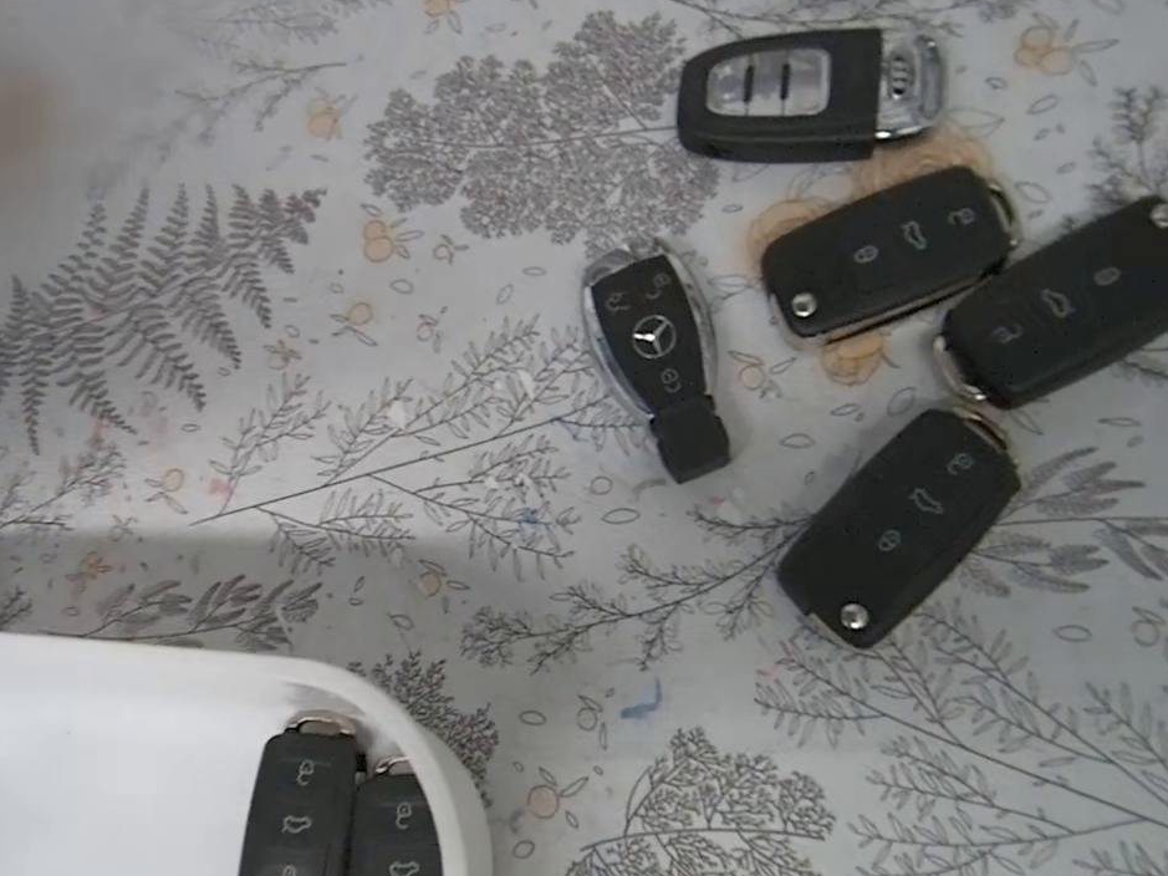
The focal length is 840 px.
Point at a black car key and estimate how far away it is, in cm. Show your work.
Location: (917, 507)
Endpoints: (814, 617), (990, 427)
Span in the image = sqrt((990 - 814)^2 + (617 - 427)^2) = 259 px
True span: about 6.7 cm
Distance from the camera = focal length * true span / span in the image = 840 * 6.7 / 259 = 21.7 cm
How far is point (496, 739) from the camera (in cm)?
25.4
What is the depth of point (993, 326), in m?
0.23
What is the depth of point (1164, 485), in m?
0.22
